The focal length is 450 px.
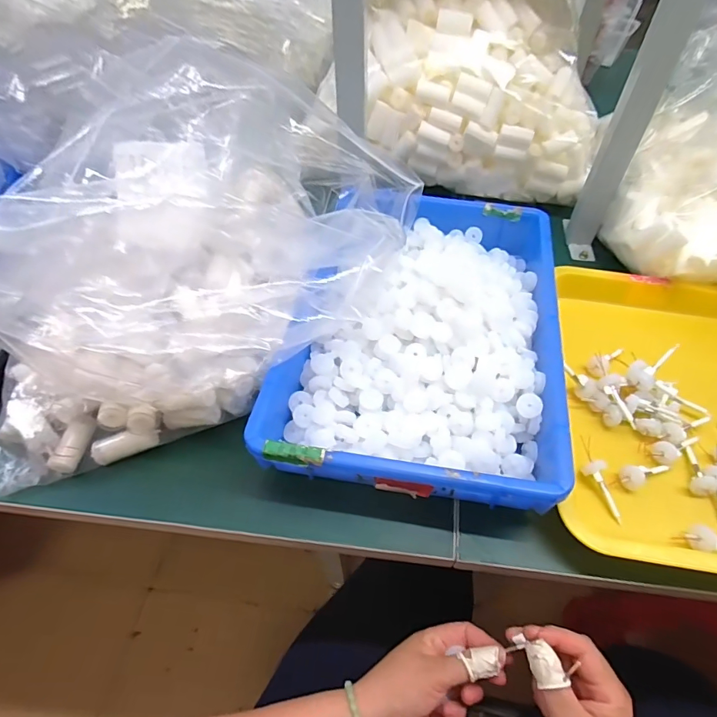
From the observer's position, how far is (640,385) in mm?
401

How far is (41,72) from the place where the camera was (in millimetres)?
558

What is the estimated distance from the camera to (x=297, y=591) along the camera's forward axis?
957mm

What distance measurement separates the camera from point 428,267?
452mm

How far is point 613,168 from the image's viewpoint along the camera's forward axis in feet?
1.678

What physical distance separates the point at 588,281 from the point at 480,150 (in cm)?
21.2

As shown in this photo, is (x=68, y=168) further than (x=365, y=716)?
Yes

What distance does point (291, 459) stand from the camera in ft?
1.076

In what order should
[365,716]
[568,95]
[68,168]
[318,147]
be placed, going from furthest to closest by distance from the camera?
1. [568,95]
2. [318,147]
3. [68,168]
4. [365,716]

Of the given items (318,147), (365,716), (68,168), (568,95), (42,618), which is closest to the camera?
(365,716)

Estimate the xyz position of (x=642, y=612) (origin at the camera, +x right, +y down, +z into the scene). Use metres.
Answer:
(0.486, 0.434, 0.693)

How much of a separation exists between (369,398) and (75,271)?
0.239m

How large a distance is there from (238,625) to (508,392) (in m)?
0.873

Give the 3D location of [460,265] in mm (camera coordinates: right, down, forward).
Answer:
(106, -92, 457)

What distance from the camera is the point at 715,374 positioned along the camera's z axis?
47.2cm

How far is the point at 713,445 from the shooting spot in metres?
0.381

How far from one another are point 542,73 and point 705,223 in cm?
25.6

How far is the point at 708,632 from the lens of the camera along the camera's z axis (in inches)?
21.96

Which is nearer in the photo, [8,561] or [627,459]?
[627,459]

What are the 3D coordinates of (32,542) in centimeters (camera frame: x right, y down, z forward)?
(-67.1, 38.8, 94.1)

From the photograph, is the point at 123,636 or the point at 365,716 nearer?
the point at 365,716

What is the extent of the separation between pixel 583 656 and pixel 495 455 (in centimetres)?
16.3

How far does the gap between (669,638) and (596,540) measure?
1.804 ft
